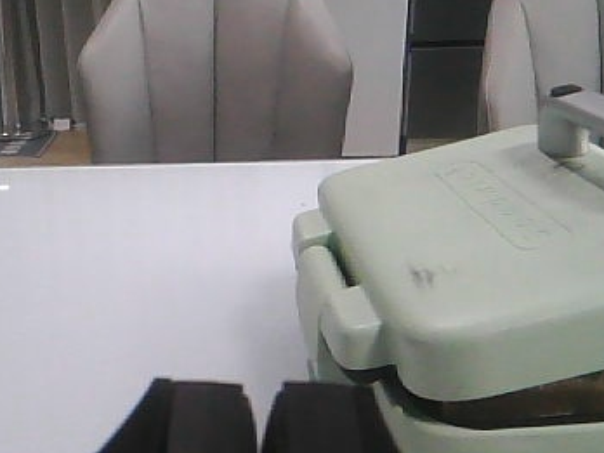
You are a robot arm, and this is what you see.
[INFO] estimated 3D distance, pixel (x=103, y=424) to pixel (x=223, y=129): 1176 mm
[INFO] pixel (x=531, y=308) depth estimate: 353 mm
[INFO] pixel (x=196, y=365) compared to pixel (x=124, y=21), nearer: pixel (x=196, y=365)
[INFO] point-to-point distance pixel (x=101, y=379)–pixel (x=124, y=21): 1085 mm
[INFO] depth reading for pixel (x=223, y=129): 1598 mm
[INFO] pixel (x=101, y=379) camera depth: 504 mm
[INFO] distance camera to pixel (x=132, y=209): 789 mm
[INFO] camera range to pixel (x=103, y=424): 460 mm
